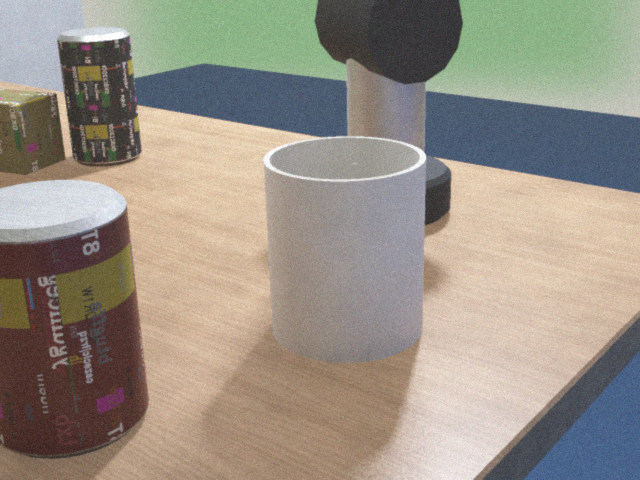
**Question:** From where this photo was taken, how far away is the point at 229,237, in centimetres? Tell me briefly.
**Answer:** From the lens, the point at 229,237 is about 64.0cm away.

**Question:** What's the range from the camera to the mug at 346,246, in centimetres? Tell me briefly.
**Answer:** The mug at 346,246 sits 43.7cm from the camera.

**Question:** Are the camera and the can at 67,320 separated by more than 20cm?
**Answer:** yes

